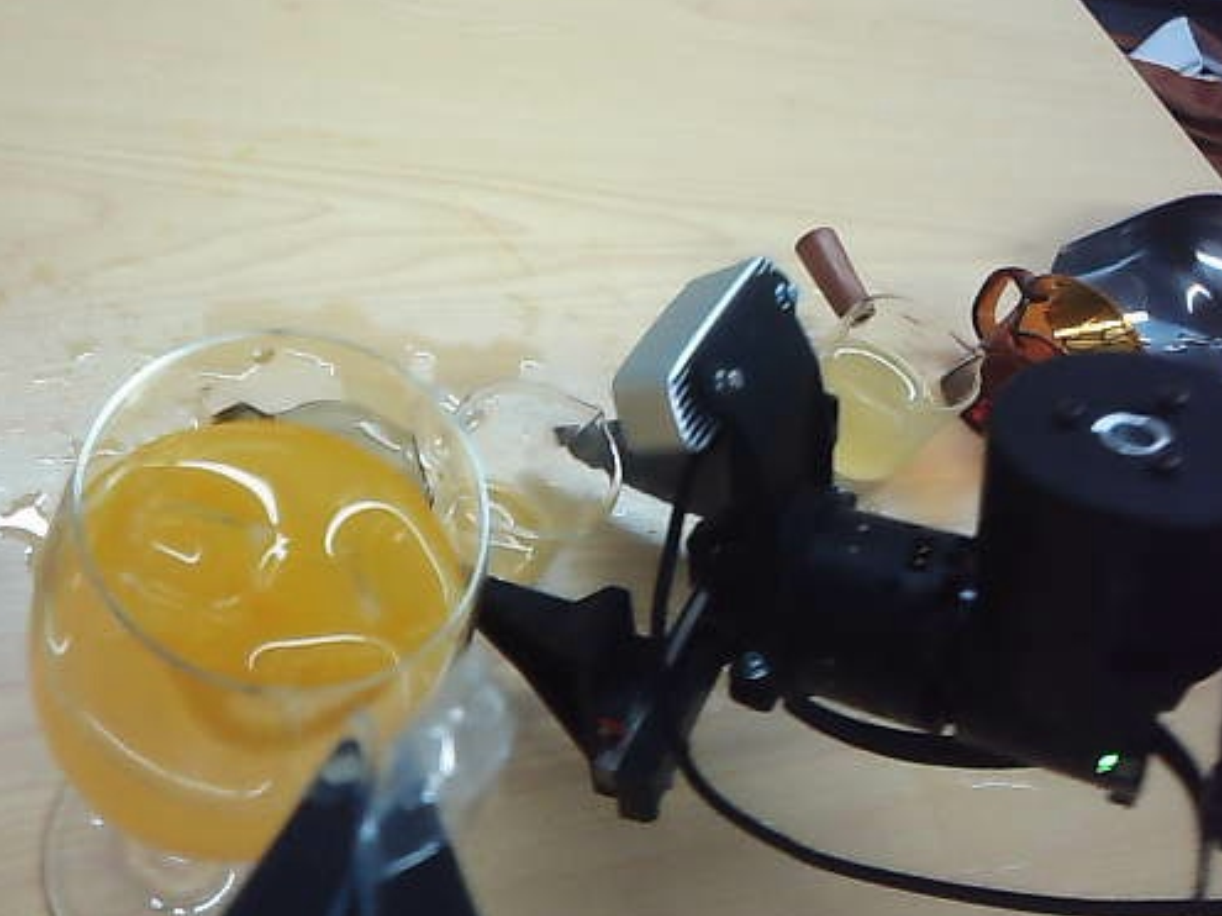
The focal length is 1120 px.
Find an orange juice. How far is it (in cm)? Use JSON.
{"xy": [280, 571], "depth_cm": 20.1}
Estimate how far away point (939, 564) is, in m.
0.30
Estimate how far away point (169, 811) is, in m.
0.19
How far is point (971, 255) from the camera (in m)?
0.60
